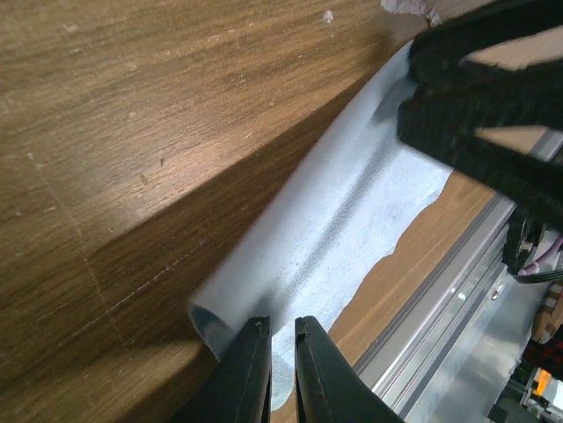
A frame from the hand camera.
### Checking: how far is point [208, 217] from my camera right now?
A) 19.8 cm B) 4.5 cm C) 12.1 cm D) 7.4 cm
D

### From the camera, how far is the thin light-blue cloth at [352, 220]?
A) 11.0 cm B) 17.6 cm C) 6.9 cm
A

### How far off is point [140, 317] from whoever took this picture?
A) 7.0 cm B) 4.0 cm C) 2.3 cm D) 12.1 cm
A

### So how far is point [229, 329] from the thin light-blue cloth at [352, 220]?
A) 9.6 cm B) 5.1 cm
B

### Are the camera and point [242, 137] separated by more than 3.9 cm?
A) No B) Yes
B

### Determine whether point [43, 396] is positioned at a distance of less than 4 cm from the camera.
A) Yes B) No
B

